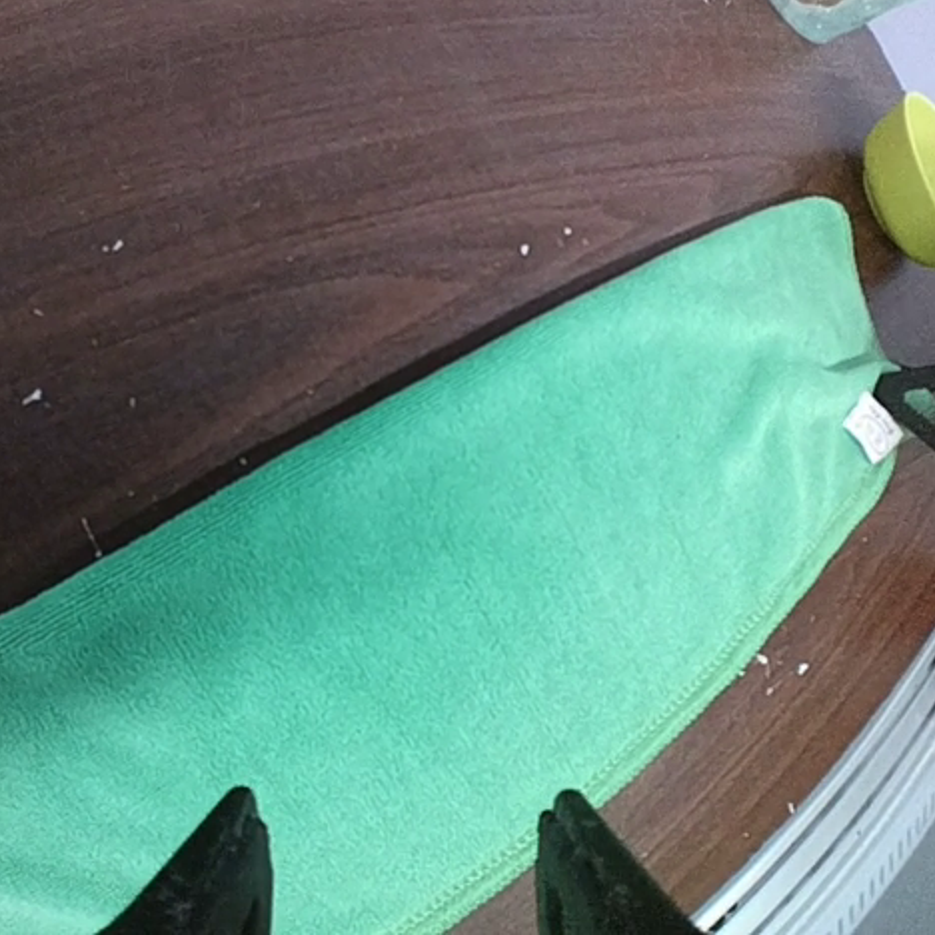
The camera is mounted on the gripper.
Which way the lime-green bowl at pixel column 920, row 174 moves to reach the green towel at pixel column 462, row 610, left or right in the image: left.
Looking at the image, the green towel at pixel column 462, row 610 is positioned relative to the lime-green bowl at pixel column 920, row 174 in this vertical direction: down.
